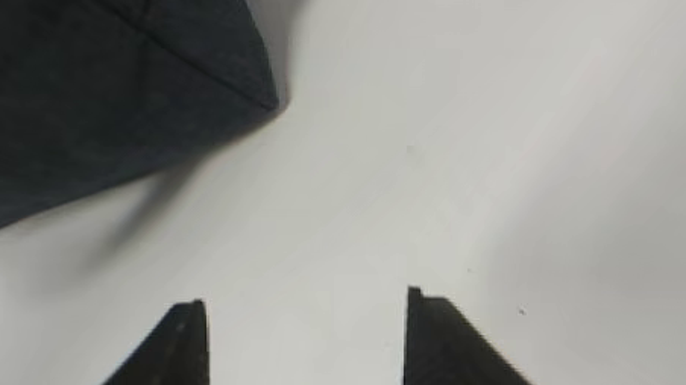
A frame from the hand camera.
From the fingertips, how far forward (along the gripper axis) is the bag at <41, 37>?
121 millimetres
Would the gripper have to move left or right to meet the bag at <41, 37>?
left
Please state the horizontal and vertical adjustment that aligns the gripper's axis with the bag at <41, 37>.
75 millimetres left, 23 millimetres up
